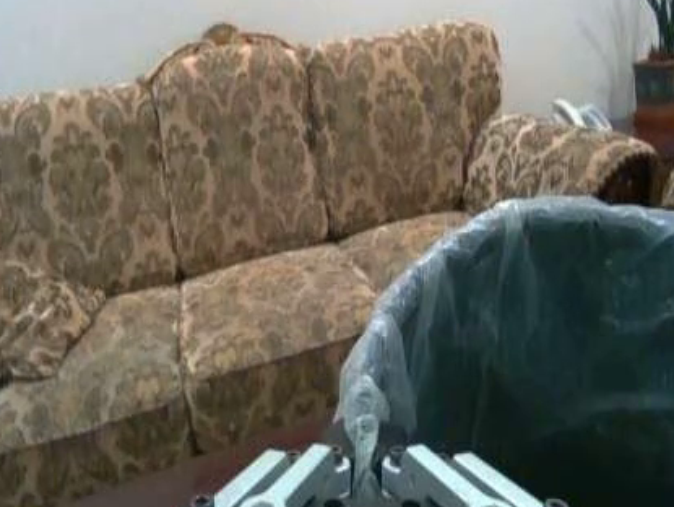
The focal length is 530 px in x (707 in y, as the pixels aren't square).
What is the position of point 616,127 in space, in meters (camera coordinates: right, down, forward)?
(1.299, -0.439, 2.453)

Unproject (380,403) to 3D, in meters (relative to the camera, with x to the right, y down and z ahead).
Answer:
(0.019, 0.048, 0.222)

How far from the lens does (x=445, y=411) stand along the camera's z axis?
282mm

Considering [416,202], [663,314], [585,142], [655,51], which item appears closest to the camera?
[663,314]

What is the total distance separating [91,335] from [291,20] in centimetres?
119.7

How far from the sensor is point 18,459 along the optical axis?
1.177 metres

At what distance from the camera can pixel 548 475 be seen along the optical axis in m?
0.301

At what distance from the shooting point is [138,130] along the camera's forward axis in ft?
5.790

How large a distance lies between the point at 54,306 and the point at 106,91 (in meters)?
0.585

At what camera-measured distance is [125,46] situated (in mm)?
1963

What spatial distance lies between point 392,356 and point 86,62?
6.618ft

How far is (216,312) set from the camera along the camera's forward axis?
4.972 feet

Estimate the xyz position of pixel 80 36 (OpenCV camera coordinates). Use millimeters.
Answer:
(-933, -592, 1913)

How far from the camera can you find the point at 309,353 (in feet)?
4.345

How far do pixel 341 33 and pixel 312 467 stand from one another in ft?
7.047

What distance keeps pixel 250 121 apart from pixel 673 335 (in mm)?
1687

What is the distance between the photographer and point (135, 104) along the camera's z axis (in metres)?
1.766

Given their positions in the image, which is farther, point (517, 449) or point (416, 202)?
point (416, 202)

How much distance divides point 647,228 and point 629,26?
278.6cm

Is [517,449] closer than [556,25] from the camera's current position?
Yes

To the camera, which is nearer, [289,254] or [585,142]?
[585,142]

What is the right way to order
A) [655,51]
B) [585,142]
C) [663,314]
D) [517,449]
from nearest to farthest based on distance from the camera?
[663,314], [517,449], [585,142], [655,51]

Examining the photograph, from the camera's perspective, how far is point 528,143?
5.865 feet
